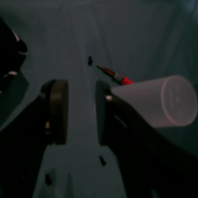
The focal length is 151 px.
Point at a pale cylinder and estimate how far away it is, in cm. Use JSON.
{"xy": [157, 101], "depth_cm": 18.8}
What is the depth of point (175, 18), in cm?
45.5
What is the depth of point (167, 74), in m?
0.393
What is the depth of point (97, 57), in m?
0.307
